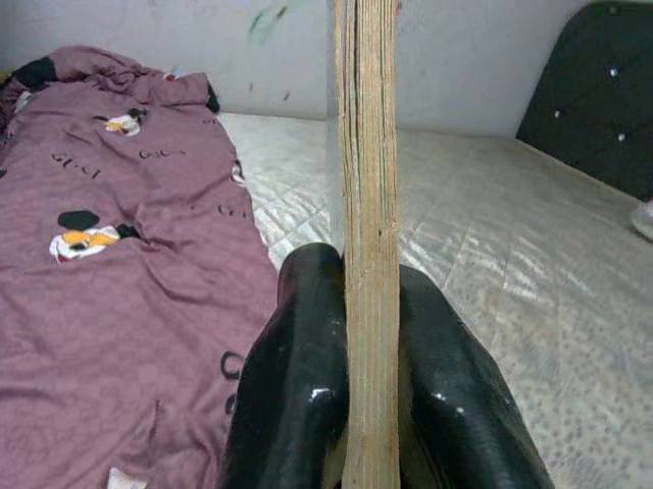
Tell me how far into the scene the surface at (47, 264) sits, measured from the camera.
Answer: 53.8 cm
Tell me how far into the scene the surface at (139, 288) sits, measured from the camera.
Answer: 53.0 cm
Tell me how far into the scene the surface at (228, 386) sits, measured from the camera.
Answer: 41.9 cm
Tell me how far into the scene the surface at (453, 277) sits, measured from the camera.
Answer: 73.6 cm
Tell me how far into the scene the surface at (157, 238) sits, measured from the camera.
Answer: 60.9 cm
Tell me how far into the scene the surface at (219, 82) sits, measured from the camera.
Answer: 127.3 cm
